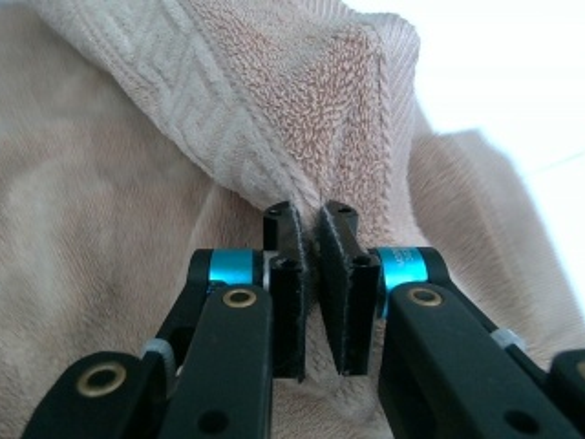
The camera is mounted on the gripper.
- the surface at column 97, row 224 depth from viewpoint: 17 cm
- viewer distance to the surface at column 260, row 355: 6 cm
- the surface at column 319, row 194 to the tan towel at column 63, row 240 straight line: 11 cm
- the surface at column 276, row 107 or the tan towel at column 63, row 240 nearer camera: the surface at column 276, row 107
- the surface at column 319, row 194 depth from viewpoint: 12 cm
- the surface at column 260, row 355 to the surface at column 521, row 22 dist: 32 cm
